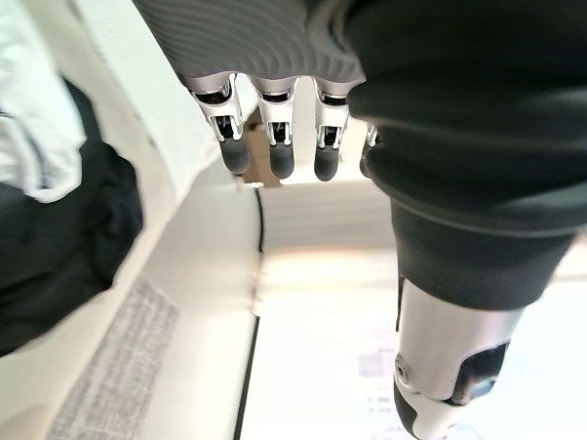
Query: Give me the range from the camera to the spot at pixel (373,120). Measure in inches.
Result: 2.5
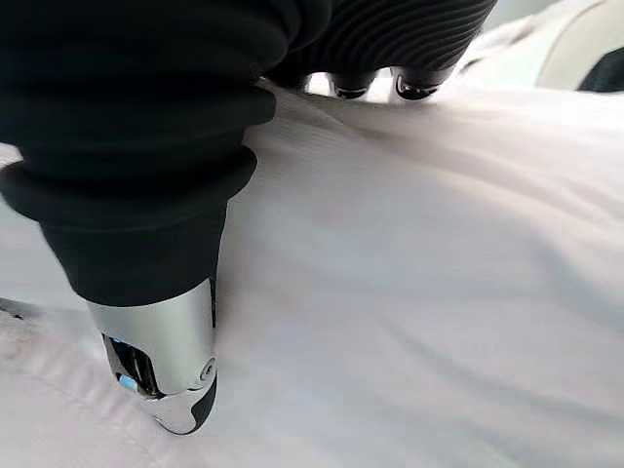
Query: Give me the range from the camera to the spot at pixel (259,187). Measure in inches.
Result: 3.7
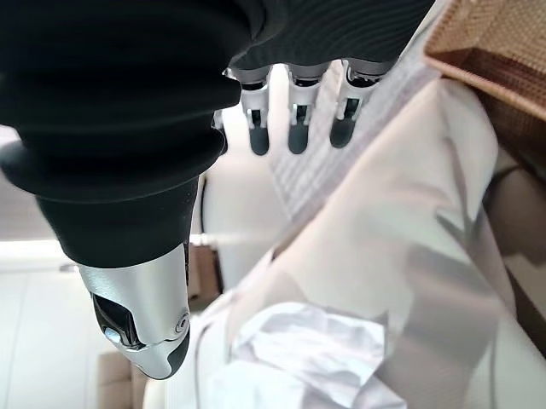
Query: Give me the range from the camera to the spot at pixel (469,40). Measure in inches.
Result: 17.3
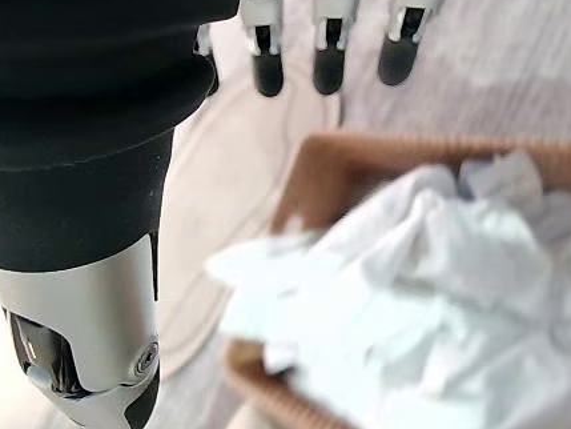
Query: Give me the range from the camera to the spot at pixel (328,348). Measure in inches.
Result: 15.1
